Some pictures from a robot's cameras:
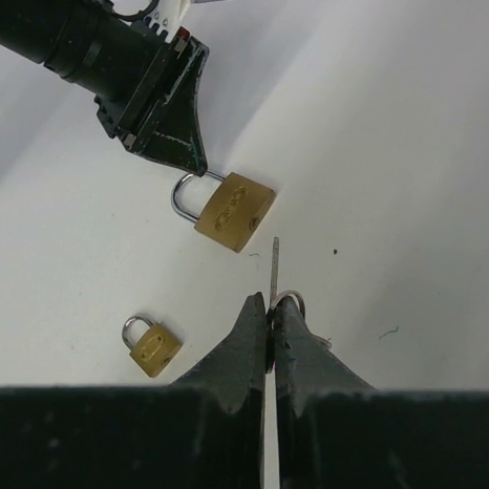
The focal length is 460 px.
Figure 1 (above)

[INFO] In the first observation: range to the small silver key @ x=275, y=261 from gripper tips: 246 millimetres.
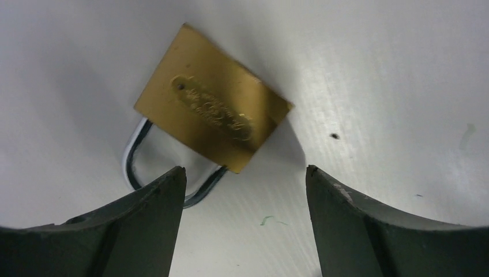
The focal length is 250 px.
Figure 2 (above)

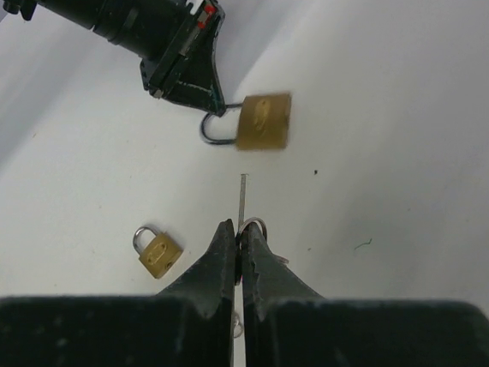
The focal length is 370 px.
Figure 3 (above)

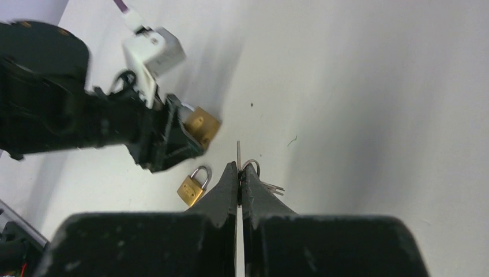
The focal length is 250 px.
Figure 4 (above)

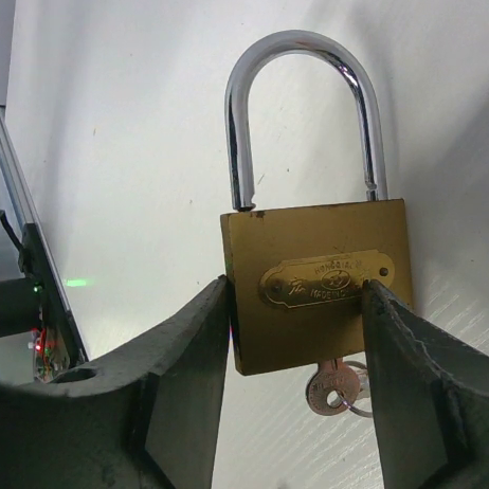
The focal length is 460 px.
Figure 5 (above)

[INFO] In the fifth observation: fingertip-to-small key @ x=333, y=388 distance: 46 millimetres.
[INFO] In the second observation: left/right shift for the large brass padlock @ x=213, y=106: 17 millimetres to the left.
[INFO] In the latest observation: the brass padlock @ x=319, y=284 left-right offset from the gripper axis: 7 millimetres to the right.
